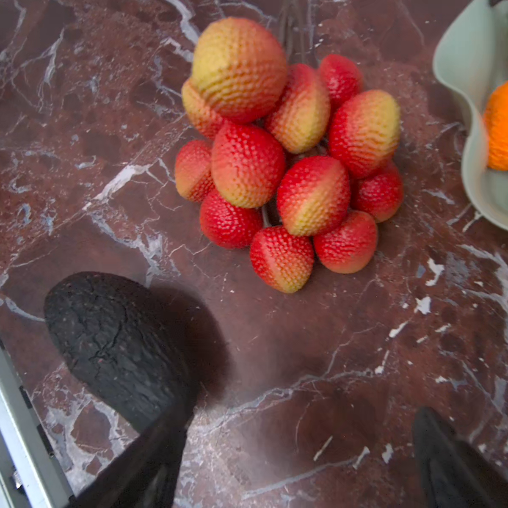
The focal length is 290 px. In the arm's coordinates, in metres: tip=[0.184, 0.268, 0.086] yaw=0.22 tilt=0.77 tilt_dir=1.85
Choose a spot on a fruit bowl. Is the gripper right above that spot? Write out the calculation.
Fruit bowl: pixel (473, 41)
Spot straight below the gripper: (300, 388)
Offset right in the image ≈ 0.101 m
Offset up in the image ≈ 0.176 m
Image right, in the arm's axes = (cos(yaw), sin(yaw)) = (cos(0.22), sin(0.22)) = (0.976, 0.218)
Image up, in the arm's axes = (-sin(yaw), cos(yaw)) = (-0.218, 0.976)
Move = offset right × image right + offset up × image up = 0.101 × (0.976, 0.218) + 0.176 × (-0.218, 0.976) = (0.060, 0.194) m
New position = tip + move = (0.184, 0.268) + (0.060, 0.194) = (0.244, 0.462) m
Distance to move = √(0.060² + 0.194²) = 0.203 m
Lined up (within 0.02 m)? 0.203 ≥ 0.02, so no
